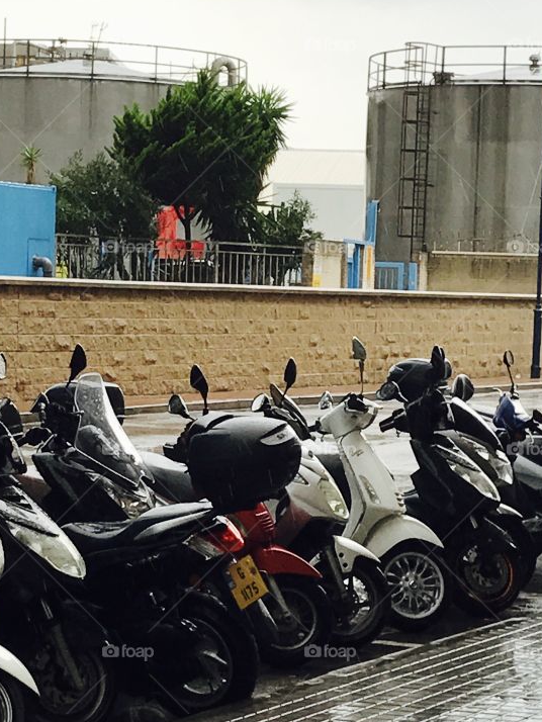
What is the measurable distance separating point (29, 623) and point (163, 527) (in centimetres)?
67

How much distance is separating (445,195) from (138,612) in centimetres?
5818

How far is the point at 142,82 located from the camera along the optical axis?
6269cm

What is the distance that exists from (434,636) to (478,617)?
0.63 m

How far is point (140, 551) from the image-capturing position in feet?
23.2

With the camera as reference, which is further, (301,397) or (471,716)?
(301,397)

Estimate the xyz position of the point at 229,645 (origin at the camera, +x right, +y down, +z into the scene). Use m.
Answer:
(-0.17, 1.18, 7.42)

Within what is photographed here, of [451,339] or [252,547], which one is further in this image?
[451,339]

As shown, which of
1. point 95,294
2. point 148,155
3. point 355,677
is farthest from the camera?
point 148,155

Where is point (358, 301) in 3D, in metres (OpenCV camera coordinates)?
(1.82, -1.23, 37.28)

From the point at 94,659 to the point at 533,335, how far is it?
38884mm

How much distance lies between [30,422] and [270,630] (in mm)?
15585

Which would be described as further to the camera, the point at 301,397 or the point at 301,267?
the point at 301,267

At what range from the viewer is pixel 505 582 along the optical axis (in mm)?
9970

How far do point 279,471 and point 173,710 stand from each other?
3.67ft

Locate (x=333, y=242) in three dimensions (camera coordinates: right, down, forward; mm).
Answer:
(1811, -3458, 52068)

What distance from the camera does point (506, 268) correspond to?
56031 millimetres

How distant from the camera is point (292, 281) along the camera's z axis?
4360 centimetres

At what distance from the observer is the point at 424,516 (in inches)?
395

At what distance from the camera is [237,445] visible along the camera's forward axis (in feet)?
25.2

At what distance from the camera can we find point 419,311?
39.4 metres

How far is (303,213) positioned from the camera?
210 ft

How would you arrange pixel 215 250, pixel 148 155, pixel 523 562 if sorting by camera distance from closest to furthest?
pixel 523 562 < pixel 215 250 < pixel 148 155
